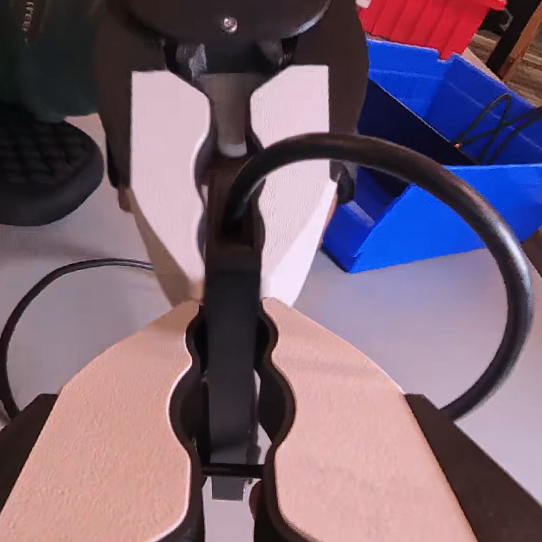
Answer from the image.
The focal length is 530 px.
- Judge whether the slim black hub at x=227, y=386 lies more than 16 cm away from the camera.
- no
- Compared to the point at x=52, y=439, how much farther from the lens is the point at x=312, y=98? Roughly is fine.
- approx. 11 cm
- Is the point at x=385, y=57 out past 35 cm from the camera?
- yes
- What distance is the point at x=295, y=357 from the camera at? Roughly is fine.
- approx. 10 cm
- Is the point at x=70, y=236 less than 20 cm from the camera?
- no
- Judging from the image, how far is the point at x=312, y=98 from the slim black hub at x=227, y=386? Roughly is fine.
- approx. 11 cm
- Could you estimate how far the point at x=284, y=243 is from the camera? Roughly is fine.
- approx. 17 cm
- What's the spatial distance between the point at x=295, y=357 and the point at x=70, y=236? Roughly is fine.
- approx. 28 cm
